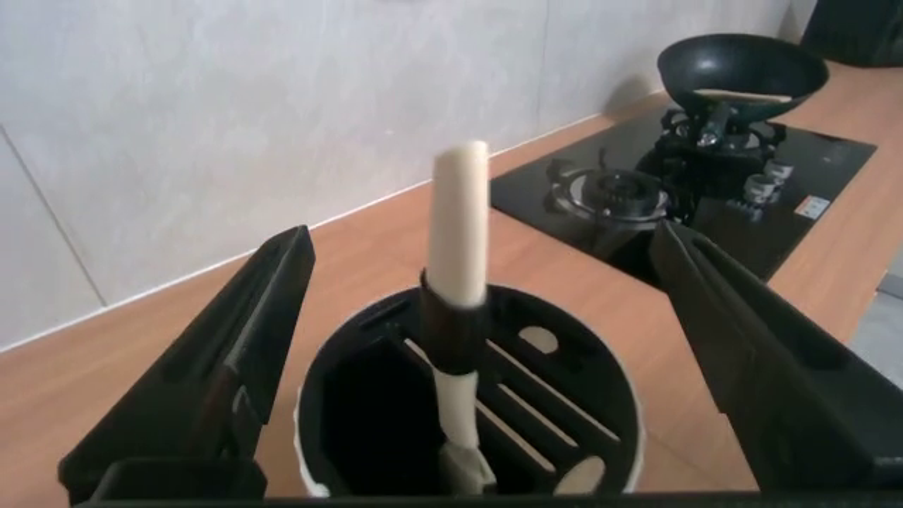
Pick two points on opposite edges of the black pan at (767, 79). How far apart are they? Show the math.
Actual span ~ 27.2 cm
Edge pixels: (662, 79), (826, 79)
Apparent span = 826 - 662 = 164 px
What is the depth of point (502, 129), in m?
0.824
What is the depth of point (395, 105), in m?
0.666
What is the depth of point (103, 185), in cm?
48.9
